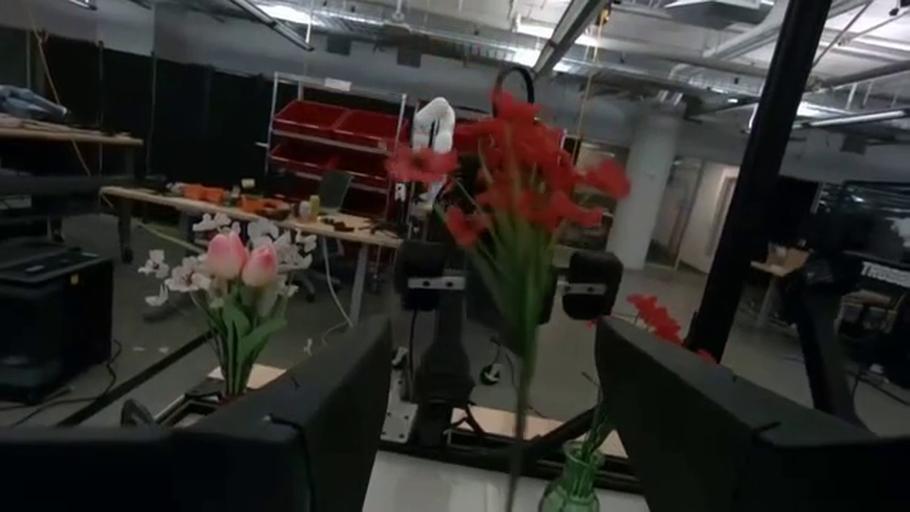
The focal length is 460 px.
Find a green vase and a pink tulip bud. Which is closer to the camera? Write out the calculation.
Green vase: at (566, 489), depth ≈ 54.4 cm
Pink tulip bud: at (229, 255), depth ≈ 44.0 cm
Depths: 44.0 < 54.4
Closer to the camera: pink tulip bud
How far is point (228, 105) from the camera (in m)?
3.802
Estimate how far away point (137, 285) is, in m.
3.314
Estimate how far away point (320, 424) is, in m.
0.064
